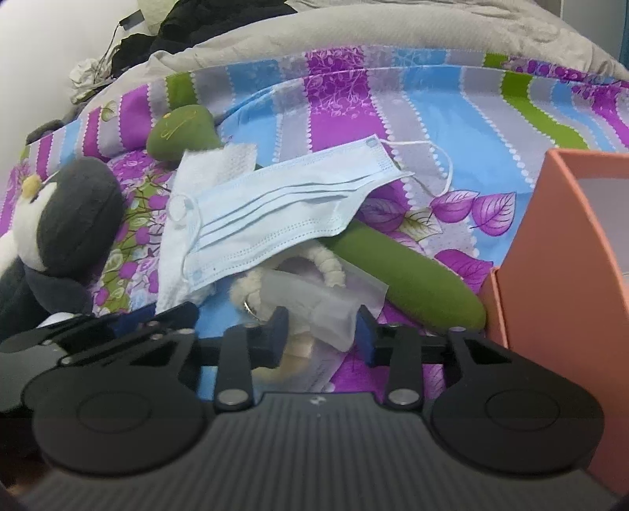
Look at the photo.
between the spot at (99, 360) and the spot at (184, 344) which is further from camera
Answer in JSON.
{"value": "spot at (99, 360)"}

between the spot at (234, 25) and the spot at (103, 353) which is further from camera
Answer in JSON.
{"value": "spot at (234, 25)"}

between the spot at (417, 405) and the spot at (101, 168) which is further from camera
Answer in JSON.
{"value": "spot at (101, 168)"}

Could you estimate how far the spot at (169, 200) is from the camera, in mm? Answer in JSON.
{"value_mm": 257}

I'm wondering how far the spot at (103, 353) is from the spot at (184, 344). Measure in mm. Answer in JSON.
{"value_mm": 82}

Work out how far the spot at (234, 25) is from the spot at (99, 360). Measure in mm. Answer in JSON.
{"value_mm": 742}

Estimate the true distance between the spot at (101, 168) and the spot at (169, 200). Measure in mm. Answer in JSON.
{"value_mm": 98}

